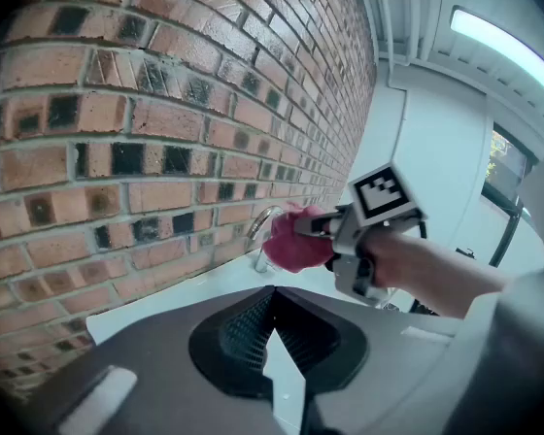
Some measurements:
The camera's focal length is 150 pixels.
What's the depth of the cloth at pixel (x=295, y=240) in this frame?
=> I'd say 9.5 inches.
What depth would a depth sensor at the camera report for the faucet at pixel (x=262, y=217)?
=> Depth: 13.0 inches.
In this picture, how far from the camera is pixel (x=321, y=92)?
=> Somewhere near 16.7 inches.
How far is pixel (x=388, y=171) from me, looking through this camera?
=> Estimated at 5.3 inches.
